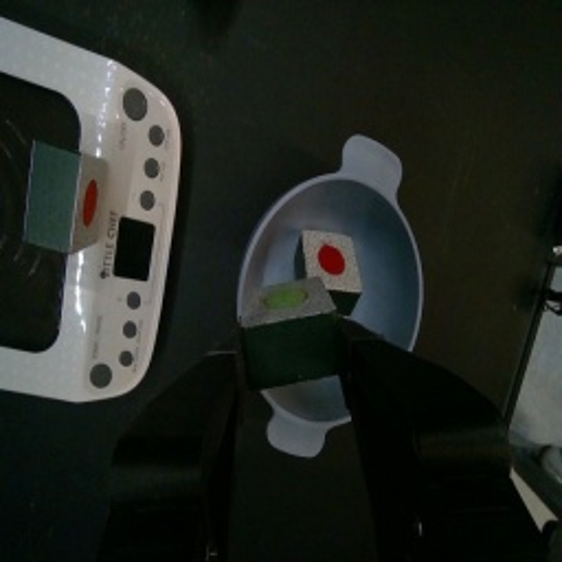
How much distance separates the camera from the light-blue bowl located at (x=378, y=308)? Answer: 243 millimeters.
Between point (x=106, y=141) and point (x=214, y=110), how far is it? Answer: 70 millimeters.
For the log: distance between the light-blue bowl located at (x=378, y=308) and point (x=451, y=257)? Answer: 81 millimeters.
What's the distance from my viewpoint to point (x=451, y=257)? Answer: 275 millimeters.
